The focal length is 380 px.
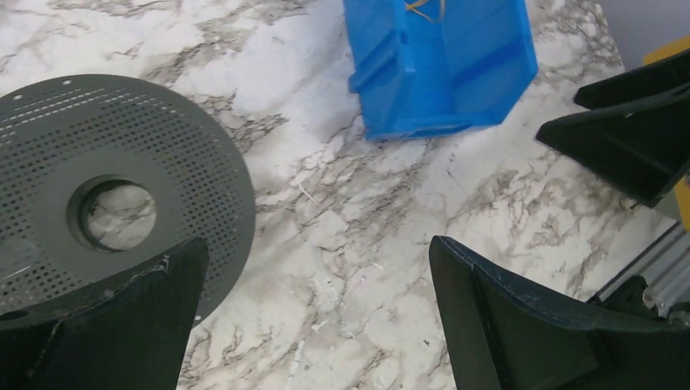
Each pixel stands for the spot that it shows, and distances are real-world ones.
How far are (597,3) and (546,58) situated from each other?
0.166m

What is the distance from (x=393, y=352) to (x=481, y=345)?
0.329 m

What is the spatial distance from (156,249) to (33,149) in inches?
3.99

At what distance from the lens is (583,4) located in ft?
1.912

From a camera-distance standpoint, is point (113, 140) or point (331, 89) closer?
point (113, 140)

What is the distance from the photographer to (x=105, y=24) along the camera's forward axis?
328 mm

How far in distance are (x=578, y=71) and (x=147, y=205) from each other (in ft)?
1.972

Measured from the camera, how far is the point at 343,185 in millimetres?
399

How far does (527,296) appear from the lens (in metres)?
0.087

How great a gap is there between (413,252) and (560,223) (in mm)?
237

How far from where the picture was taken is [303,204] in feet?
1.250

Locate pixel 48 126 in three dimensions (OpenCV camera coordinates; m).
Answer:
(-0.199, -0.046, 0.248)

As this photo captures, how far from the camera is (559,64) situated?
54.7cm

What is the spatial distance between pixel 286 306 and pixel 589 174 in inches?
18.50

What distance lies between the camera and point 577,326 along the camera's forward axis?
2.48 inches

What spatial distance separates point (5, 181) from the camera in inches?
9.27

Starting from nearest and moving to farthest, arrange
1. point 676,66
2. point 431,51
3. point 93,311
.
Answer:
point 93,311, point 676,66, point 431,51

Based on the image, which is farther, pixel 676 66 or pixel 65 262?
pixel 676 66

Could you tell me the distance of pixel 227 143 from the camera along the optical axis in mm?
293

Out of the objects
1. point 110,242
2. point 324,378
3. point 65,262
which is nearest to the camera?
point 65,262

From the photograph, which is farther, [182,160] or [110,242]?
[110,242]

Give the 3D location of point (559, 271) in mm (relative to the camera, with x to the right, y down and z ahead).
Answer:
(286, 103, 507)

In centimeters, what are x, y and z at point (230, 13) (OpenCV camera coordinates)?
(-11.4, -18.0, 37.2)
